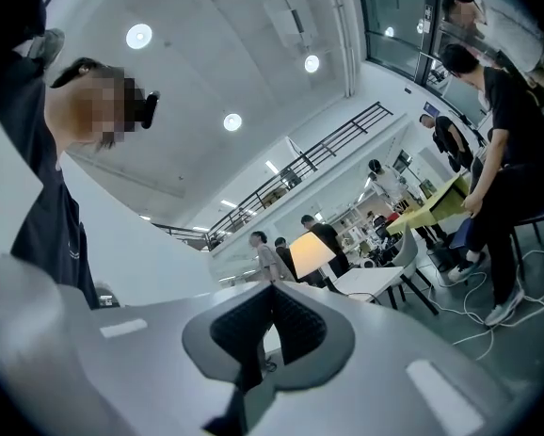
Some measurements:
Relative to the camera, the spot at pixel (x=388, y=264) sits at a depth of 0.90 m.
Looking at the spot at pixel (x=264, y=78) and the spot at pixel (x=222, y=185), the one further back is the spot at pixel (x=222, y=185).
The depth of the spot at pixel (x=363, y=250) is 3.08 m.
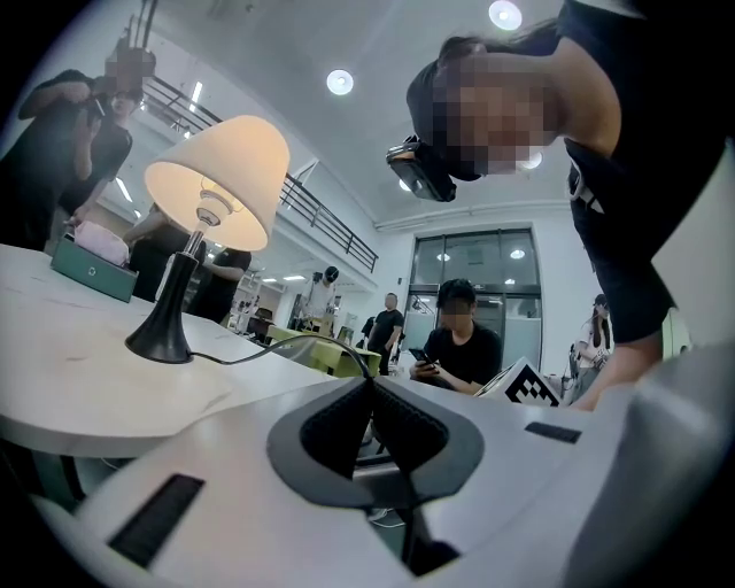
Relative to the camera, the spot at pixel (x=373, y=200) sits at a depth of 5.36 m.
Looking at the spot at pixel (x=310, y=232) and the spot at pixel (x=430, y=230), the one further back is the spot at pixel (x=430, y=230).
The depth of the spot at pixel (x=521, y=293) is 3.36 m.
